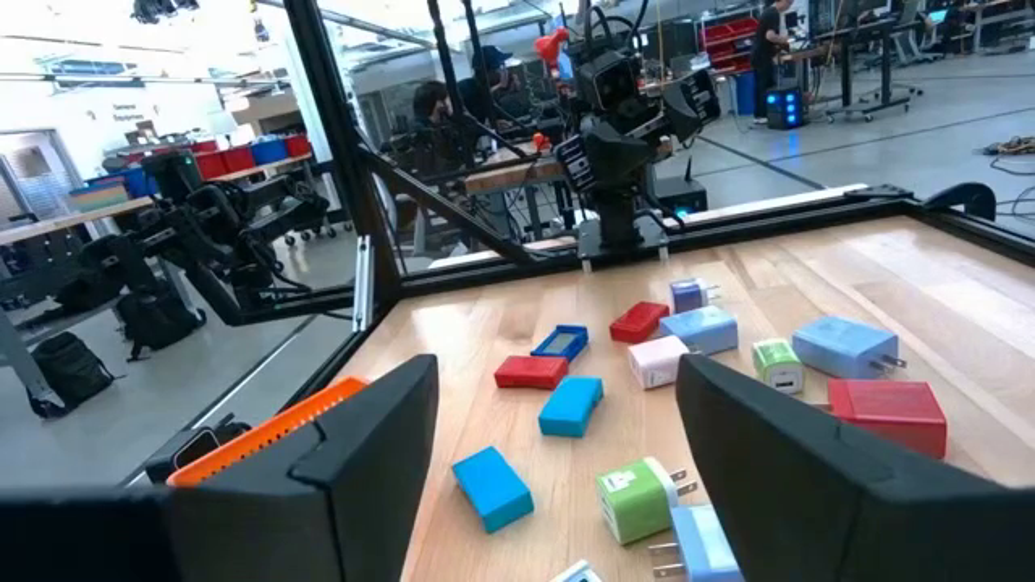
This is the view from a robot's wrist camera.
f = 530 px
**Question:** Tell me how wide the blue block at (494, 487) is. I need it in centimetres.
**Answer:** approximately 3.5 cm

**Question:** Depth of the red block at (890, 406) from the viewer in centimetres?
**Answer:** approximately 31.9 cm

